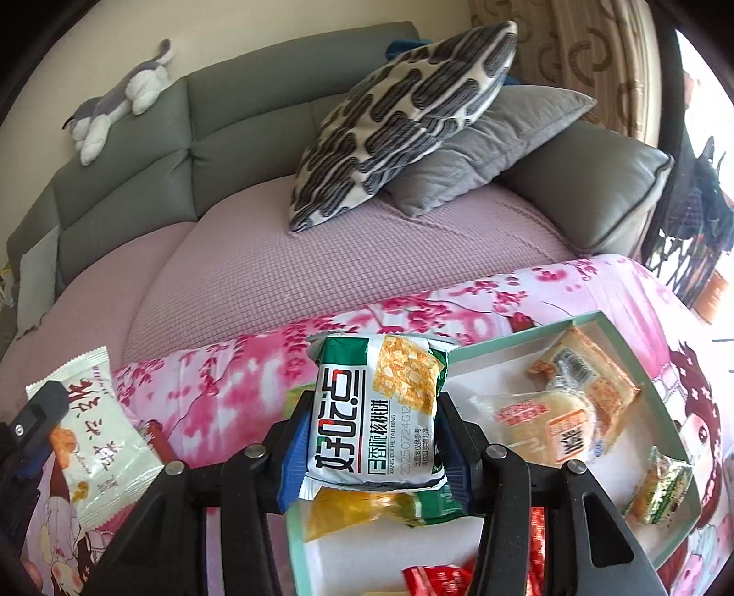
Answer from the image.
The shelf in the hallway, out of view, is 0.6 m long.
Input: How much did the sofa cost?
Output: Can't tell from the photo
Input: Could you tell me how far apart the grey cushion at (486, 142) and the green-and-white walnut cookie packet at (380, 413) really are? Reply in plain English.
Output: The distance is about 15.9 inches.
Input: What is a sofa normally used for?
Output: Sitting or lounging on
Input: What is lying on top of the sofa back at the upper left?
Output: A grey and white plush toy
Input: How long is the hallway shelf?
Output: The hallway shelf is 0.6 m long.
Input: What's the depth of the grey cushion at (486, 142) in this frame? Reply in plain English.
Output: It's 12.7 inches away.
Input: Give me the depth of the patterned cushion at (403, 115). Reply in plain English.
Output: It's roughly 10.7 inches from the lens.
